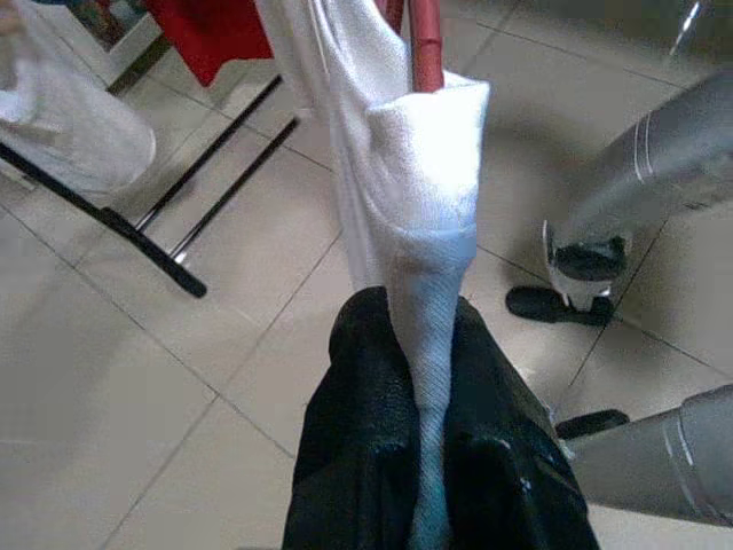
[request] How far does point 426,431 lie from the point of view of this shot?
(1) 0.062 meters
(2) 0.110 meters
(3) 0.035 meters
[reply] (1)
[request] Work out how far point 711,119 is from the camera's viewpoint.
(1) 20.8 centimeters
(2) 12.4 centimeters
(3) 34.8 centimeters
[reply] (3)
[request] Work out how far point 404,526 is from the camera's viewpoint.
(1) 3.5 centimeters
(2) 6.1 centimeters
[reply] (2)
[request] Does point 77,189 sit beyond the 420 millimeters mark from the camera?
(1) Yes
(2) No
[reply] (1)
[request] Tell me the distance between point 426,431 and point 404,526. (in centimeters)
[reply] 1.2 centimeters
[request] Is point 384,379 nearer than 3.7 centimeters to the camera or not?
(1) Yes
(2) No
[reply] (2)
